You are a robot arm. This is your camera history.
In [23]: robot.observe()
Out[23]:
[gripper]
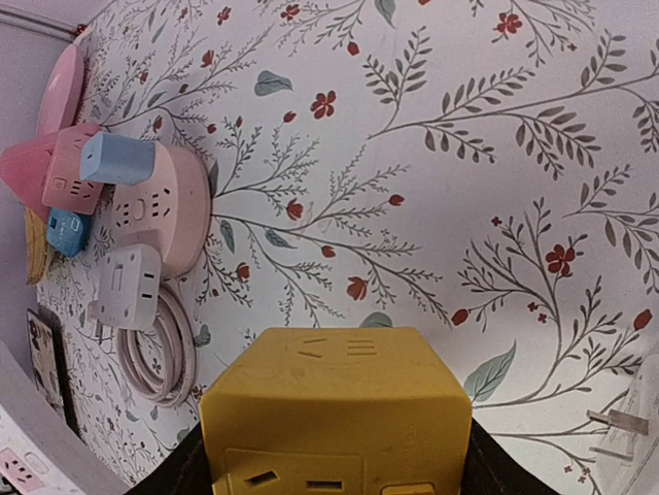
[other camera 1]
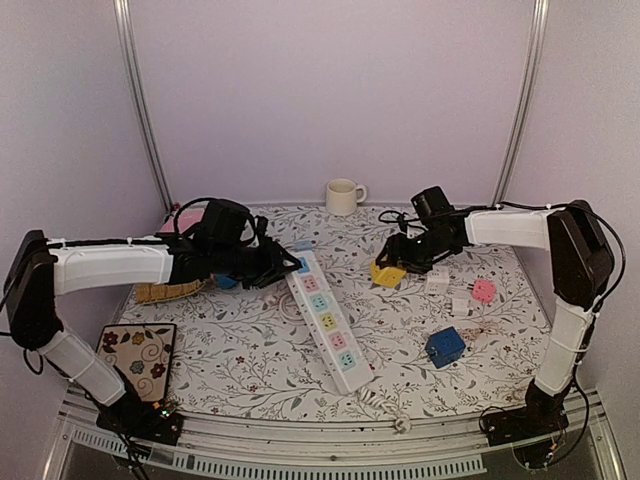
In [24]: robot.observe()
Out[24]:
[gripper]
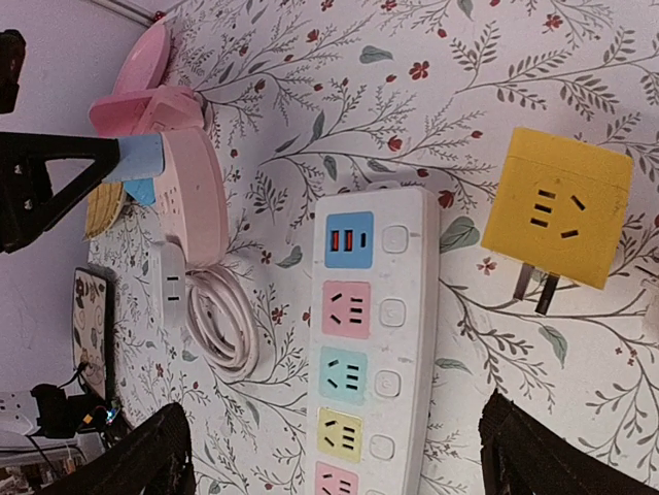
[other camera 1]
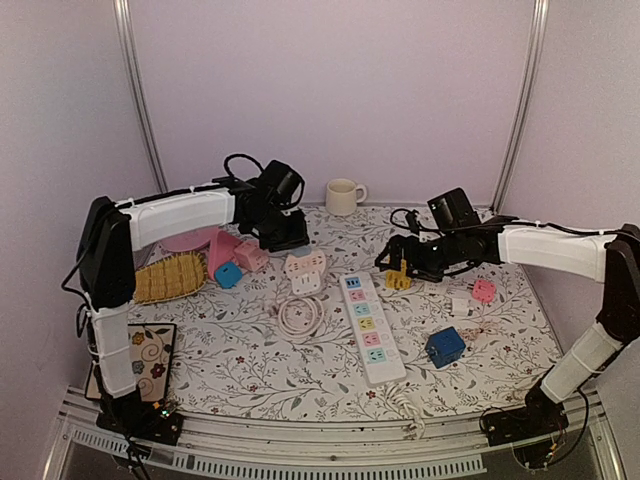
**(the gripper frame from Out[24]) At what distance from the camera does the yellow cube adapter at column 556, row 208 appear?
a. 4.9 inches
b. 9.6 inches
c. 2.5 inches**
a. 4.9 inches

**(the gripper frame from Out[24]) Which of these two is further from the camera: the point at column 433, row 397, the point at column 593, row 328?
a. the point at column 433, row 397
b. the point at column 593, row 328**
a. the point at column 433, row 397

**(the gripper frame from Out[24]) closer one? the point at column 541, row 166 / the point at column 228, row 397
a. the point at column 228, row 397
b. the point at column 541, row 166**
b. the point at column 541, row 166

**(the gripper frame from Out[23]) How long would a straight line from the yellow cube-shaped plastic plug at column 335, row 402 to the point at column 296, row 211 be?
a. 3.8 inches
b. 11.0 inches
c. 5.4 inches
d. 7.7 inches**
c. 5.4 inches

